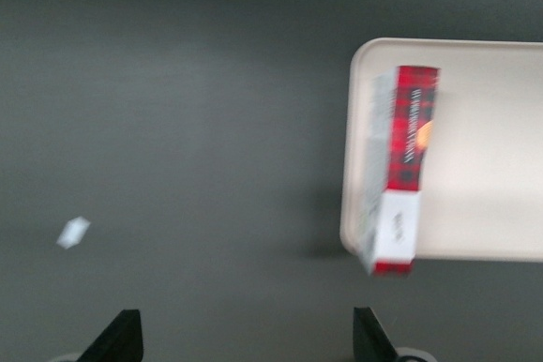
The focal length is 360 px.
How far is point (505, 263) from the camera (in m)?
0.472
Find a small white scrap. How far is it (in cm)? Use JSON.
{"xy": [73, 232], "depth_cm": 47.2}
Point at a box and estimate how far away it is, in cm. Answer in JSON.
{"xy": [400, 161], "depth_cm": 31.0}
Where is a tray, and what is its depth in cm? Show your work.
Position in the image: (504, 152)
Opposite edges: (454, 257), (460, 41)
Span in the image = sqrt((460 - 454)**2 + (257 - 41)**2) = 216 px
Real span ~ 26.5 cm
Distance = focal length * real span / span in the image = 360 * 26.5 / 216 = 44.2 cm
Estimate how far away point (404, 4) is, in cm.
41.3
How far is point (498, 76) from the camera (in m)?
0.426
